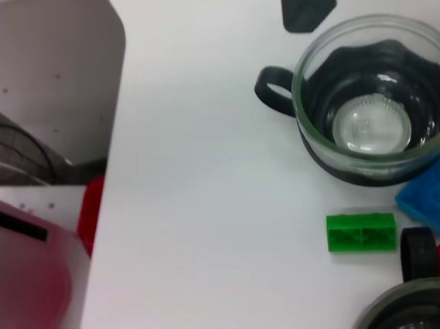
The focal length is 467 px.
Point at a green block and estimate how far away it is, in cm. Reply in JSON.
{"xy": [360, 233], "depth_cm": 22.3}
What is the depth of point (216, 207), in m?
0.26
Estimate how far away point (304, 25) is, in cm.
29.1
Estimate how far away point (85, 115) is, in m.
0.95
